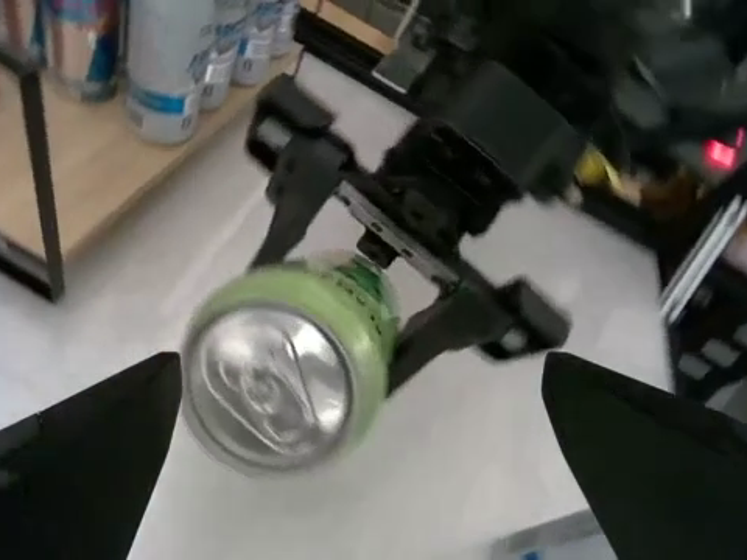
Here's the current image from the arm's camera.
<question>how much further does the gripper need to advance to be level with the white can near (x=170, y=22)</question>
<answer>Approx. 25.8 centimetres.</answer>
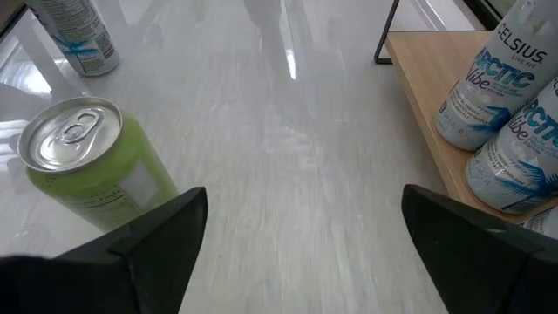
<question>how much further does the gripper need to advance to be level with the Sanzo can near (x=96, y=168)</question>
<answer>Approx. 4.8 centimetres.</answer>
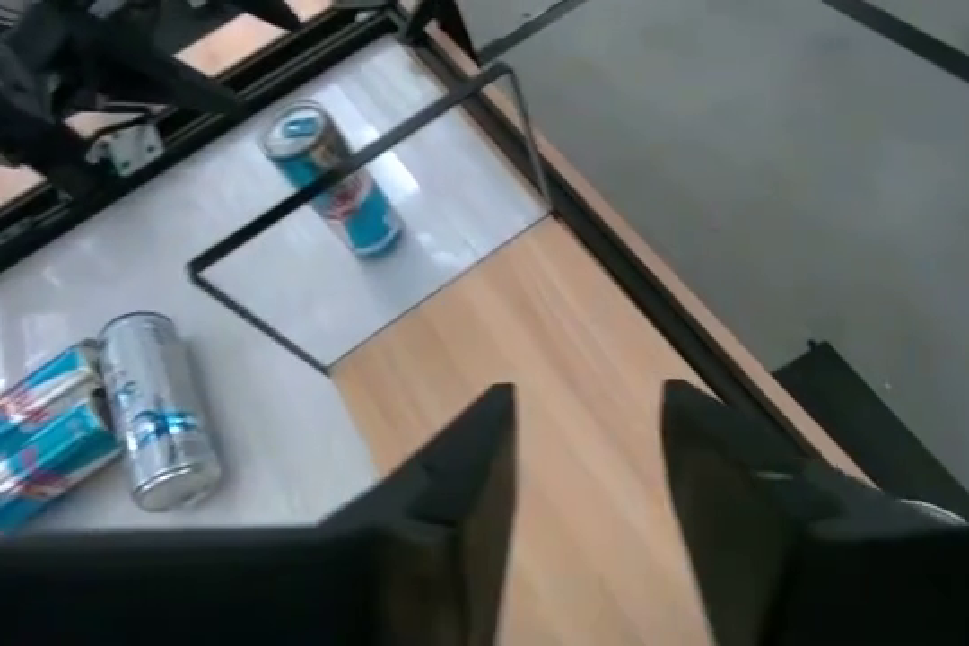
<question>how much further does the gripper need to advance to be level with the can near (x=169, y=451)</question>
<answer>Approx. 25.3 centimetres.</answer>
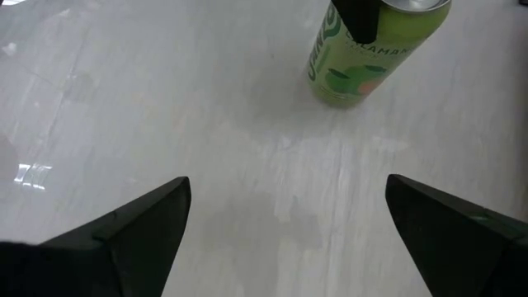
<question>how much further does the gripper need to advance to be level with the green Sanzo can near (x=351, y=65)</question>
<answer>Approx. 9.7 centimetres.</answer>
